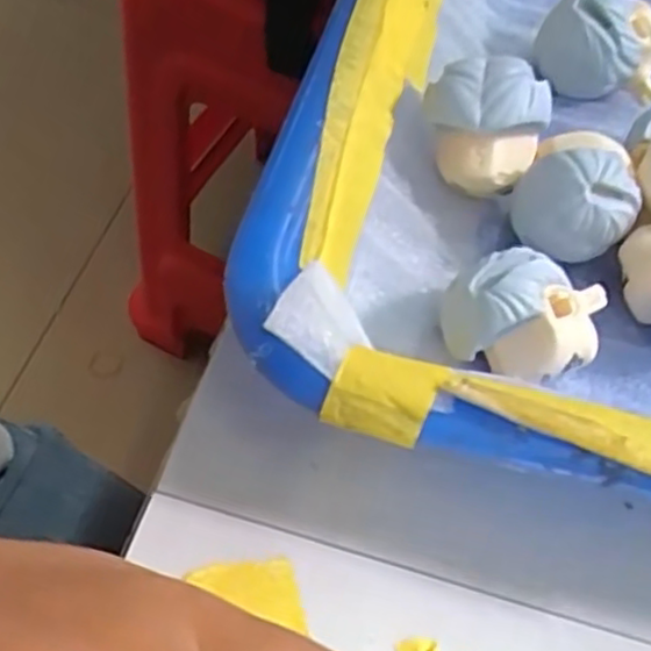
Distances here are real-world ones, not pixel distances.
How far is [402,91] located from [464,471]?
80 millimetres

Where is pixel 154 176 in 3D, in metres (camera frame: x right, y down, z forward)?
(-0.155, -0.134, 0.764)

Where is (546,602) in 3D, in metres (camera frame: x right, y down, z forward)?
(0.039, 0.048, 0.136)

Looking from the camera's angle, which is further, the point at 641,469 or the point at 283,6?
the point at 283,6

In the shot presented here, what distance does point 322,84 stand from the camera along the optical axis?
0.158 metres

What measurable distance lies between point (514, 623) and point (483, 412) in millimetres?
42

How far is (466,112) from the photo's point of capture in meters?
0.153

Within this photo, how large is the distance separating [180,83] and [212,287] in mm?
254

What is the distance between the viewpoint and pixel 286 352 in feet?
0.408

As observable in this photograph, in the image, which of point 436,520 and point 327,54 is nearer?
point 436,520

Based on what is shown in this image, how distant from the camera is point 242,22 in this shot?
58.9 centimetres

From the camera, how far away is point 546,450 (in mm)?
121

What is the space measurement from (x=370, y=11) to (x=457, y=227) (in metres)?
0.046

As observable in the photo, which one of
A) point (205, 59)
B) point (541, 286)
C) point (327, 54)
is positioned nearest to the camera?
point (541, 286)

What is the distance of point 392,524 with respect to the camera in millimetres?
137

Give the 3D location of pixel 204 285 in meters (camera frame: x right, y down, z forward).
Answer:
(-0.127, -0.040, 0.873)

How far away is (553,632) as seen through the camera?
13.5 centimetres

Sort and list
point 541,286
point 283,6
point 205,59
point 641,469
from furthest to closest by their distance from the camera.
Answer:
point 283,6, point 205,59, point 541,286, point 641,469

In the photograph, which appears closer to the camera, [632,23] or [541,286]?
[541,286]

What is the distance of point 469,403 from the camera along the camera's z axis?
0.121 metres

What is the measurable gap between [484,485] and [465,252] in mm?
57

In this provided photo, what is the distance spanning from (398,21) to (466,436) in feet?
0.293

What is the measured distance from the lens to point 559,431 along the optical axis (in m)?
0.118
